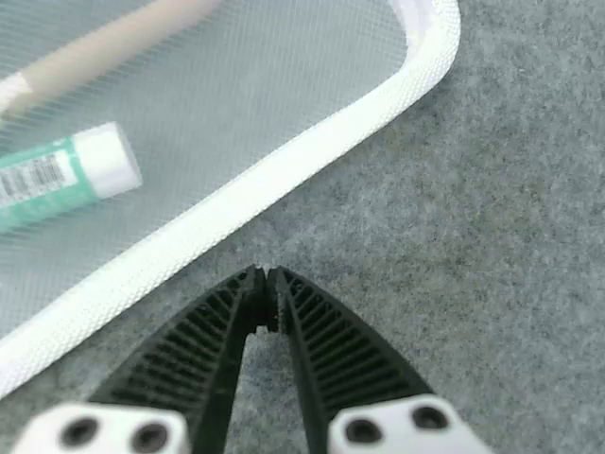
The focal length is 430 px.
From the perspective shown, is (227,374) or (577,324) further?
(577,324)

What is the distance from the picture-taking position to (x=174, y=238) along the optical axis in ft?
0.437

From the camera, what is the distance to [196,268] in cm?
13.7

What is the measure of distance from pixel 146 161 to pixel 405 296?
9.8 centimetres

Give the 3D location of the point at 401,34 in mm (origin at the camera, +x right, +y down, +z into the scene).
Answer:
(38, -69, 158)

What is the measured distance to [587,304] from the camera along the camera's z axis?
16.1cm

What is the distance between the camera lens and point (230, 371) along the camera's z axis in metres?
0.098

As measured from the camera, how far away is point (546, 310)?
158 mm

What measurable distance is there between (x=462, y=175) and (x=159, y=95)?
110 millimetres

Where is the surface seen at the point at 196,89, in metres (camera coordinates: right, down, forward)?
(-0.033, -0.044, 0.143)

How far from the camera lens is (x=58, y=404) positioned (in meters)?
0.126

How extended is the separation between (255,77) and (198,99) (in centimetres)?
2.1

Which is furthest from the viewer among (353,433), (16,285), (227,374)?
(16,285)

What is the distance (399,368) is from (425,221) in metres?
0.076

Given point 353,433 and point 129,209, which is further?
point 129,209

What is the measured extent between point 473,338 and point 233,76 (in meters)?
0.123

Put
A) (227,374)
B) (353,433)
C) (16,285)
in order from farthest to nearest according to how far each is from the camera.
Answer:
(16,285) → (227,374) → (353,433)

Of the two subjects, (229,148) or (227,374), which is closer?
(227,374)

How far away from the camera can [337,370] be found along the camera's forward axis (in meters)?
0.089

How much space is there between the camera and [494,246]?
15.7 cm

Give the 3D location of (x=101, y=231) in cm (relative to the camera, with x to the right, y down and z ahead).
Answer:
(-6.0, 0.3, 13.3)

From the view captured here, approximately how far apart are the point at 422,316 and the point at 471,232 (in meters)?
0.036

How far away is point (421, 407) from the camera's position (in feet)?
0.245
